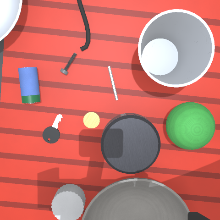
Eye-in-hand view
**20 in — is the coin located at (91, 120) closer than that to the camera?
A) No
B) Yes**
B) Yes

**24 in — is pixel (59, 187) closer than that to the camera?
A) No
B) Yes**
B) Yes

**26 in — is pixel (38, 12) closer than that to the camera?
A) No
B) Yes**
B) Yes

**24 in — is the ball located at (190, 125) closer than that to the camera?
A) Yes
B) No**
A) Yes

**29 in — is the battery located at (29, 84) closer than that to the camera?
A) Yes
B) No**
A) Yes

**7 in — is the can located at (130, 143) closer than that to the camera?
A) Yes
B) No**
B) No

